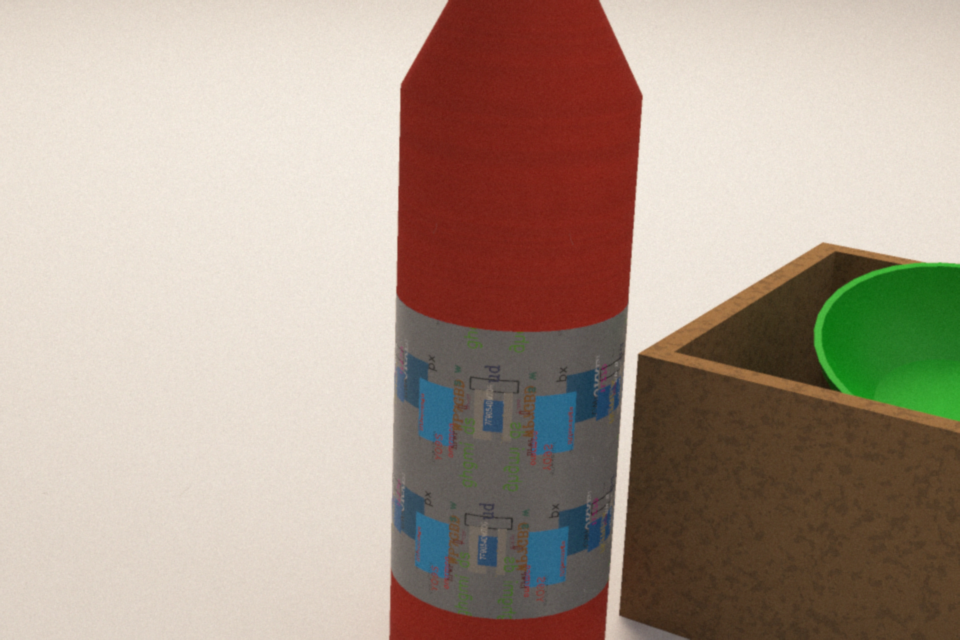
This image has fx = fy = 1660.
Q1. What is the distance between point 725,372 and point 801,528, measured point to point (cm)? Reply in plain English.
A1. Straight line: 6.8 cm.

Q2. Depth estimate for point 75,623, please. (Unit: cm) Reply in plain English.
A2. I'd say 68.7 cm.

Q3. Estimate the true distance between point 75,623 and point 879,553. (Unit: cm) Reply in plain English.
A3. Around 32.7 cm.

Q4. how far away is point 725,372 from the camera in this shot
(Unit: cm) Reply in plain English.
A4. That's 65.2 cm.

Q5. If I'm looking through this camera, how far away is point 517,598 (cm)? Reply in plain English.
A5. Point 517,598 sits about 62.1 cm away.

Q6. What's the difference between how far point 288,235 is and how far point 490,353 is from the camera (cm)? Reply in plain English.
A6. Just about 63.2 cm.

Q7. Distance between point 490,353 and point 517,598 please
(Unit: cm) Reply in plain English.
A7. They're about 9.8 cm apart.

